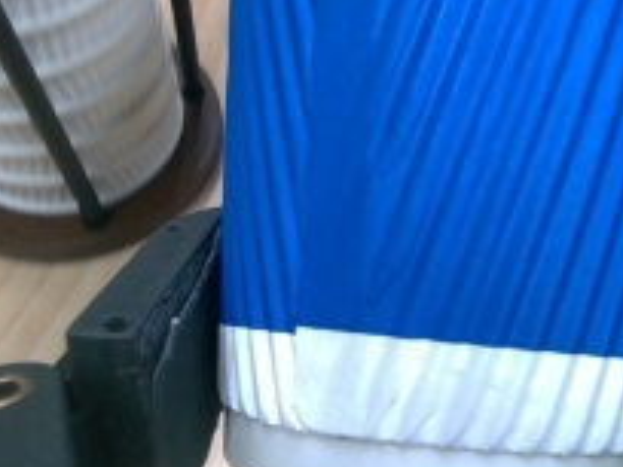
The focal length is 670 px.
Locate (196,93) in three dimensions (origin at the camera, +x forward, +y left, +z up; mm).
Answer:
(256, 43, 54)

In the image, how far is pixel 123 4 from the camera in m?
0.186

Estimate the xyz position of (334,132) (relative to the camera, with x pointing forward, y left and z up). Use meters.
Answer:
(0.061, -0.002, 0.009)

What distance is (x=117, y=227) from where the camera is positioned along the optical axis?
23.0cm

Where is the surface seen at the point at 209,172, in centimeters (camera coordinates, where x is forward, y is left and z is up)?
(24.9, 3.7, 2.3)

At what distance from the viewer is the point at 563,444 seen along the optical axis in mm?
60

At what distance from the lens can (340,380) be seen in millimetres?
63

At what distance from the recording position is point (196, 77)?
0.253m

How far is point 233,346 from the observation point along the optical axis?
7.3cm

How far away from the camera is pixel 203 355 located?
0.080 metres

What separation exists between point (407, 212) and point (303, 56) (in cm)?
1.8

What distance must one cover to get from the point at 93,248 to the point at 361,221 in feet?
0.612

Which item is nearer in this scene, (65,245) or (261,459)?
(261,459)

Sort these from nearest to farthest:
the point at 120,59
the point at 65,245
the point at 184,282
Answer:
the point at 184,282
the point at 120,59
the point at 65,245

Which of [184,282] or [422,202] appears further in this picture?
[184,282]

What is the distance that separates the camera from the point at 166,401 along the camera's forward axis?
70mm

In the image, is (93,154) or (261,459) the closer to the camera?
(261,459)

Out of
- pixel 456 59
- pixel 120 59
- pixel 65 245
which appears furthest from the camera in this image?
pixel 65 245

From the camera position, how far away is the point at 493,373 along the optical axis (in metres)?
0.060

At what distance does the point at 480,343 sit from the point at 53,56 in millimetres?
155

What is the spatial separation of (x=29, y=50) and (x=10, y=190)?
0.065 meters

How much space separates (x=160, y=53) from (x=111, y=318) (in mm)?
163
